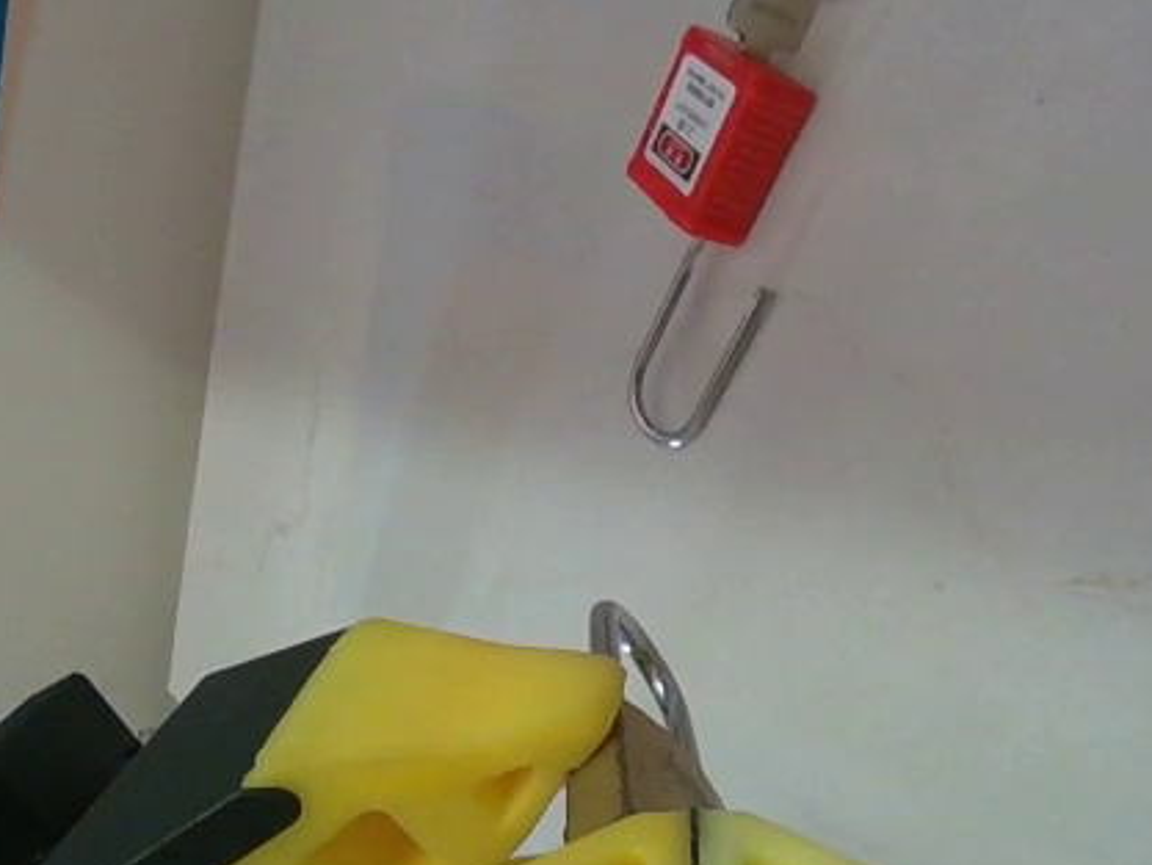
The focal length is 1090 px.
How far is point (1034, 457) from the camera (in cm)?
22.1
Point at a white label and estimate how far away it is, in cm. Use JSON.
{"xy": [700, 98], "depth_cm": 28.4}
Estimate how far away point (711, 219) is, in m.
0.286
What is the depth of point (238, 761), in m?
0.109
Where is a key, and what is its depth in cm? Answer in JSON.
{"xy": [774, 6], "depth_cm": 27.6}
